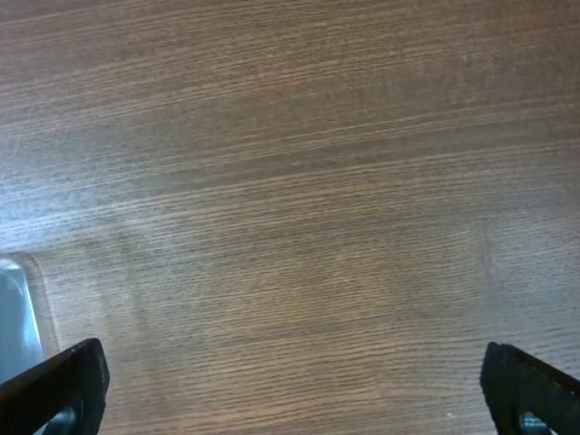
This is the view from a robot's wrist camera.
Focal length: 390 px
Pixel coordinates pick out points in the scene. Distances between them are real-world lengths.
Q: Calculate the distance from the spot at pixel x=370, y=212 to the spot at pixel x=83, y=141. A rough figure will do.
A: 19 cm
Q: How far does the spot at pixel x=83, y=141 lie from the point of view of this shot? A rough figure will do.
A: 26 cm
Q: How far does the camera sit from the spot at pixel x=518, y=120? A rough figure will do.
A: 24 cm
